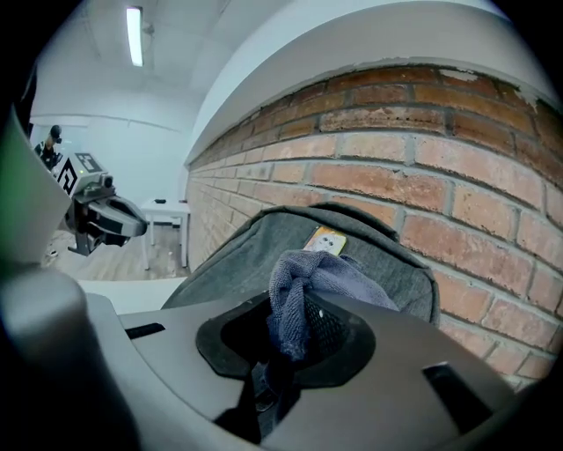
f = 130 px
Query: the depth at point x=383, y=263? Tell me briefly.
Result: Close to 11.0 cm.
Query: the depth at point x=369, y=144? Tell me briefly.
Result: Close to 17.7 cm.
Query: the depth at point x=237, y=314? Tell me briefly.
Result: Close to 6.3 cm.
